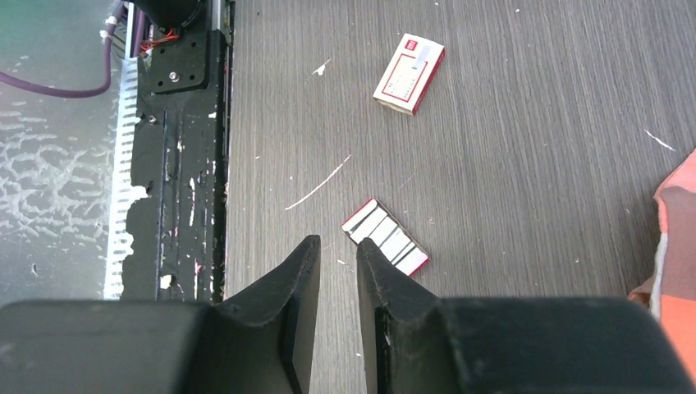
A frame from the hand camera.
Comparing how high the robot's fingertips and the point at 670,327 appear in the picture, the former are higher.
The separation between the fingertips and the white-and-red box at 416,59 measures 9.2 in.
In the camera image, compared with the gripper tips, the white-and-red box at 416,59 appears higher.
